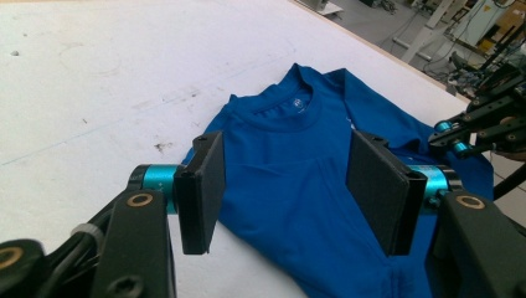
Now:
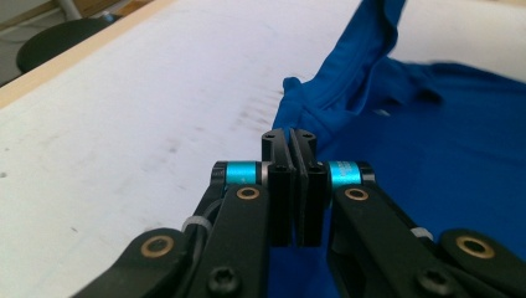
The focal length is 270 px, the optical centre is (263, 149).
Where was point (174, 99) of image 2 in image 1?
[200, 60]
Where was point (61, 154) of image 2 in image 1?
[82, 60]
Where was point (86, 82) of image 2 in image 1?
[119, 16]
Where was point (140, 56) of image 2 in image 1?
[175, 18]
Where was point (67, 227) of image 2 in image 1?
[77, 117]
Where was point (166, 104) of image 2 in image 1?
[193, 61]
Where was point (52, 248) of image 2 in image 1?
[58, 128]
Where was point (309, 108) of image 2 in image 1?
moved
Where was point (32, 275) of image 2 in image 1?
[33, 142]
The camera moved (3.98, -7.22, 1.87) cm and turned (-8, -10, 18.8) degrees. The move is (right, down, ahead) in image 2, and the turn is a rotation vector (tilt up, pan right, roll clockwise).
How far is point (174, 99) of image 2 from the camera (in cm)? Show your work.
In image 1: (200, 60)
Lens distortion: small
With the camera's turn undone = (200, 60) rotated by (8, 10, -18.8) degrees = (214, 39)
Disparity in y = 39 − 99 = -60 px
Pixels from centre = 39 − 149 = -110 px
Depth = (focal length × move down − pixels from centre × move ahead) ÷ disparity = (270 × (-7.22) − (-110) × 1.87) ÷ (-60) = (-1949.4 − (-205.7)) ÷ (-60) = -1743.7 ÷ (-60) = 29.1 cm
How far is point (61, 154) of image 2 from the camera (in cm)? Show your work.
In image 1: (82, 60)
Lens distortion: small
With the camera's turn undone = (82, 60) rotated by (8, 10, -18.8) degrees = (115, 82)
Disparity in y = 82 − 154 = -72 px
Pixels from centre = 82 − 149 = -67 px
Depth = (focal length × move down − pixels from centre × move ahead) ÷ disparity = (270 × (-7.22) − (-67) × 1.87) ÷ (-72) = (-1949.4 − (-125.29)) ÷ (-72) = -1824.11 ÷ (-72) = 25.3 cm
